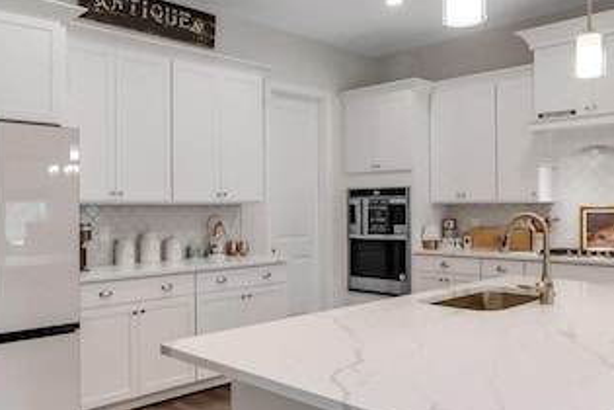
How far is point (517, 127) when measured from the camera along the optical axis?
4.88 meters

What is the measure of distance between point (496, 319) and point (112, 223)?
2922mm

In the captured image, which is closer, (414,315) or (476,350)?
(476,350)

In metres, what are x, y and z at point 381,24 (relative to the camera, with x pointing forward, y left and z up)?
(5.22, -0.65, 1.59)

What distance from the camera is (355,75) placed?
6043mm

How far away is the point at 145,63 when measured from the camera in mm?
4055

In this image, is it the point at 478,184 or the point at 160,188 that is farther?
the point at 478,184

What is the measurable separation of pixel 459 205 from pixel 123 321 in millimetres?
3327

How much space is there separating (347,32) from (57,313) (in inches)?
143

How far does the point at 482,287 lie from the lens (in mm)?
2833

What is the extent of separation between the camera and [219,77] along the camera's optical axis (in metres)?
4.51

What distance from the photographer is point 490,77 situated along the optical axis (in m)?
5.05

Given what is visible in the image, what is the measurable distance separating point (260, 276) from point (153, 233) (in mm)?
867

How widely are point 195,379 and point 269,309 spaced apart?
0.81 m

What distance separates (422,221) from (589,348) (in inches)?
142

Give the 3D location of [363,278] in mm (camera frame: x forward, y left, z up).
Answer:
(5607, -533, -700)

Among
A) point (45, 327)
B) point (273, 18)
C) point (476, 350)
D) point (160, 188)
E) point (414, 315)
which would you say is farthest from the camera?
point (273, 18)

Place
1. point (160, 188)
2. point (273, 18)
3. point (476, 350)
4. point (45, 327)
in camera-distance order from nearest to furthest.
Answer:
point (476, 350), point (45, 327), point (160, 188), point (273, 18)

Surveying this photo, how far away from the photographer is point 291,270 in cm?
542

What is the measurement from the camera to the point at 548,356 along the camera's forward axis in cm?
165

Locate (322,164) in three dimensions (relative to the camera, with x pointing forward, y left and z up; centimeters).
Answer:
(569, -14, 38)

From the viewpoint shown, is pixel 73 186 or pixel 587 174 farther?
pixel 587 174

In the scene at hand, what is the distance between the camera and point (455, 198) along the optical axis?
5255 mm
